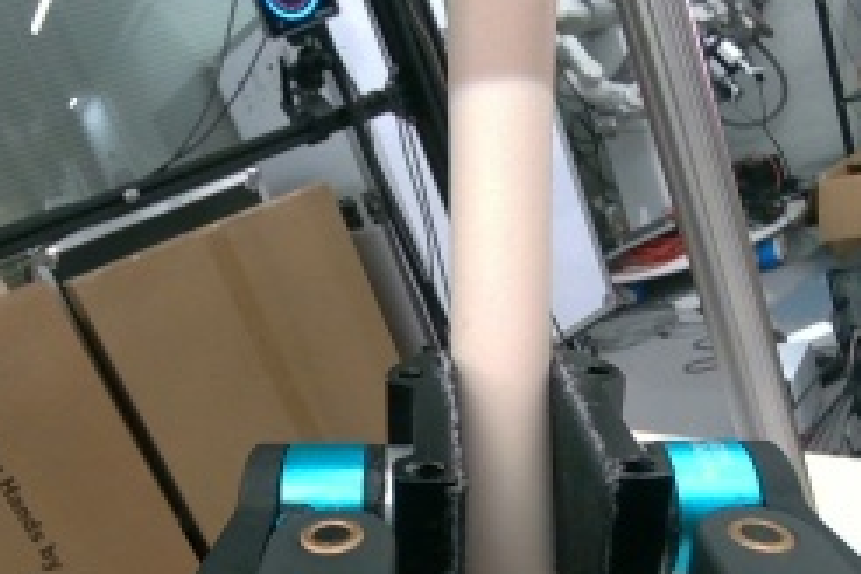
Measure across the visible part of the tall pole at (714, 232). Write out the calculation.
Actual size ≈ 1.8 cm
Edge pixels: (685, 240), (746, 225)
Size in the image = √((746 - 685)² + (240 - 225)²) = 63 px
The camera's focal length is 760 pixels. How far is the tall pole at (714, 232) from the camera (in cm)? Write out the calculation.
Depth = focal length · actual size / size in the image = 760 · 1.8 / 63 = 21.7 cm
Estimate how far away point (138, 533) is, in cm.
193.6
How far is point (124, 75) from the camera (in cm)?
264.5
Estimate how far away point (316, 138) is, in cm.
136.9
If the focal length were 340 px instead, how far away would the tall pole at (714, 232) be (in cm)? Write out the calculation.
Depth = focal length · actual size / size in the image = 340 · 1.8 / 63 = 9.7 cm
